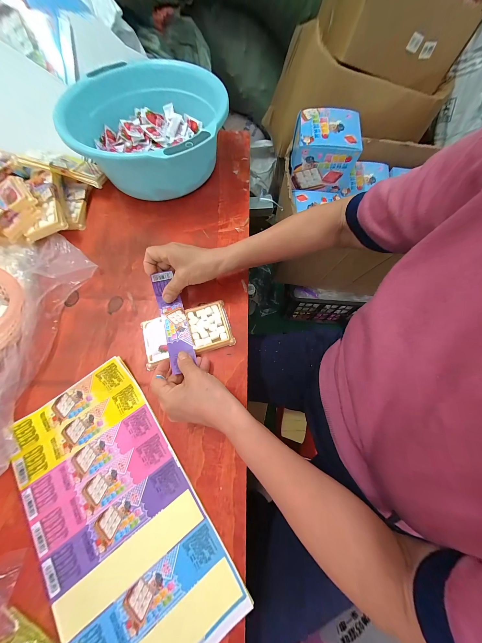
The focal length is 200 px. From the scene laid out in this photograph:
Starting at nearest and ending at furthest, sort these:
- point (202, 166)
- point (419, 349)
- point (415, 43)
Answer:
point (419, 349), point (202, 166), point (415, 43)

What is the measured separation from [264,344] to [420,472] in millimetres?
255

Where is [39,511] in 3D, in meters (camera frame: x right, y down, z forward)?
(-0.241, 0.227, 0.244)

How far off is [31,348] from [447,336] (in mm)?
507

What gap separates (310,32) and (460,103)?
0.580 meters

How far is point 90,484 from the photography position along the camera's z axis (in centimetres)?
25.6

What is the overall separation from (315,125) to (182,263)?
576mm

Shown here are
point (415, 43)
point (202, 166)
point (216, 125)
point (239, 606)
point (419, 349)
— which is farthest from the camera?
point (415, 43)

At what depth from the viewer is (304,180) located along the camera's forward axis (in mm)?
622

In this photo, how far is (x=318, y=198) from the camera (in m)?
0.628

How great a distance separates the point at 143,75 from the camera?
420 millimetres

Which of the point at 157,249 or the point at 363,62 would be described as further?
the point at 363,62

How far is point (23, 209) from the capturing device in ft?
1.145

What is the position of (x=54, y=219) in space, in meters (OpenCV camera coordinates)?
(-0.336, -0.183, 0.366)

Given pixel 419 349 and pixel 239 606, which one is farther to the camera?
pixel 239 606

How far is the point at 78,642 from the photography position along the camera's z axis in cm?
20.7

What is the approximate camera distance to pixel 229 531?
0.807 ft

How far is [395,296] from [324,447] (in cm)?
27.2

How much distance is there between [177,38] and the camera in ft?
1.944

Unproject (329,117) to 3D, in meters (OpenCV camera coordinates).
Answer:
(0.239, -0.549, 0.548)

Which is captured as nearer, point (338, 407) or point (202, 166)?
point (338, 407)

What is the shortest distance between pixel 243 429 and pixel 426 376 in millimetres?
182

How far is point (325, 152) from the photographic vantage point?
0.539 m
